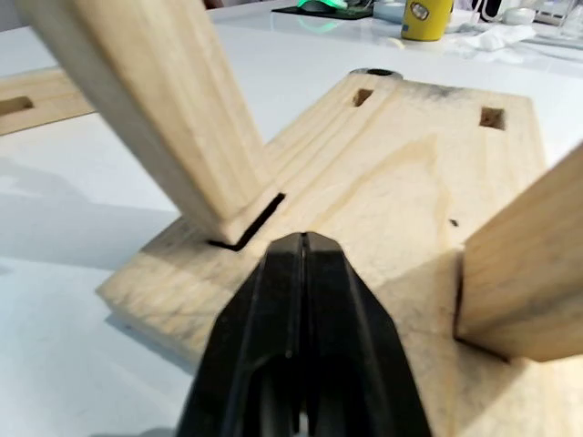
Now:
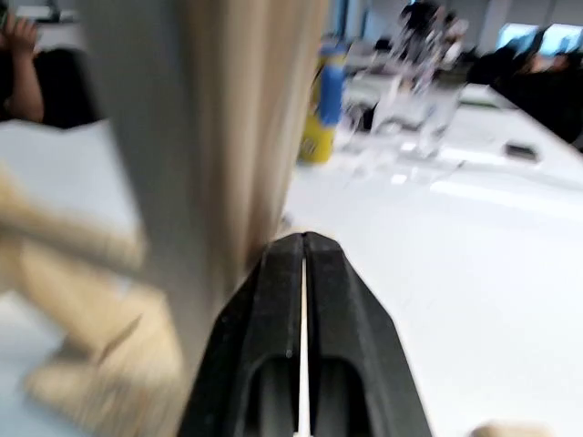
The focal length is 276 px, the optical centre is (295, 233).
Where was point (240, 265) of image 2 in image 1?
moved
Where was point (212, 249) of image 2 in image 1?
moved
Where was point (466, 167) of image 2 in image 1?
out of view
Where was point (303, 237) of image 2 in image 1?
on the gripper
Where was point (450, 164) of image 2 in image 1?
out of view
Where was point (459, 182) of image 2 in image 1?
out of view
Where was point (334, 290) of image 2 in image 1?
on the gripper
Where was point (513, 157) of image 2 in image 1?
out of view
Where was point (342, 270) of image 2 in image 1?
on the gripper
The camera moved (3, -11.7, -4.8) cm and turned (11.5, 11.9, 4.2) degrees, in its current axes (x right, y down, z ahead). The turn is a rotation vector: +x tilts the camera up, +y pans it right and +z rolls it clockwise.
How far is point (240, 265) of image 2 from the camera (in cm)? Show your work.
In image 1: it moved, so can't triangulate
Estimated depth ~ 8.4 cm
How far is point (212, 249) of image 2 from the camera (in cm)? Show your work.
In image 1: it moved, so can't triangulate
Estimated depth ~ 7.8 cm
